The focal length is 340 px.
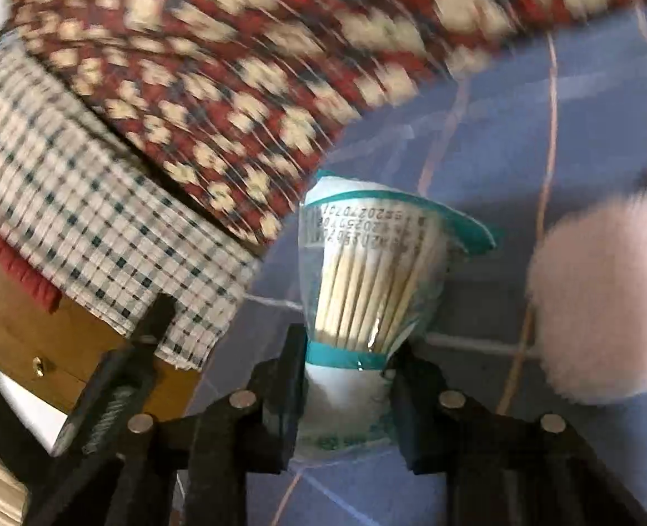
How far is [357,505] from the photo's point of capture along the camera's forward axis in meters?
0.13

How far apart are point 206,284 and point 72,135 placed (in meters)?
0.51

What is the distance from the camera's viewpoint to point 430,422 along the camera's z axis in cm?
7.2

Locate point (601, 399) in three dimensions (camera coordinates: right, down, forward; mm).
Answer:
(92, 48, 80)

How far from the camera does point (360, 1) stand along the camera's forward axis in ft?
0.81

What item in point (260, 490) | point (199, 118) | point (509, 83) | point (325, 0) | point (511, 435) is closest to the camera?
point (511, 435)

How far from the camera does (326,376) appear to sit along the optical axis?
0.09 m

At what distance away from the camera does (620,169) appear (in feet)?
0.38

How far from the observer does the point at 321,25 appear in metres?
0.29

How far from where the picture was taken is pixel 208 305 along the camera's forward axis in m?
0.85

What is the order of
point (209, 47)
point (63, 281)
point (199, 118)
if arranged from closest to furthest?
point (209, 47)
point (199, 118)
point (63, 281)

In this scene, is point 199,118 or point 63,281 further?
point 63,281

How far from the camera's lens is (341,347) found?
0.303 ft

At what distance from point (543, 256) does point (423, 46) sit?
27.7 cm

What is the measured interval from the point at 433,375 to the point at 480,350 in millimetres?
61

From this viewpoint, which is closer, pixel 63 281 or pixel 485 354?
pixel 485 354

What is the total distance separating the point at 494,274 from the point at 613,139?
103 millimetres

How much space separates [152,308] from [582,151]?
249mm

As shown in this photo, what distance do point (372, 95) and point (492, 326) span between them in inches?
13.47

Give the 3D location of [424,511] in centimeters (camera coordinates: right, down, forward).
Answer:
(3.9, 10.3, 10.8)

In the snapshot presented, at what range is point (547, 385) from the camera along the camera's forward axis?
10.3 centimetres

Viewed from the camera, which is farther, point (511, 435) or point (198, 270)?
point (198, 270)

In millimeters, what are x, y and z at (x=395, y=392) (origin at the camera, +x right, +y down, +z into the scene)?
(20, 36, 89)
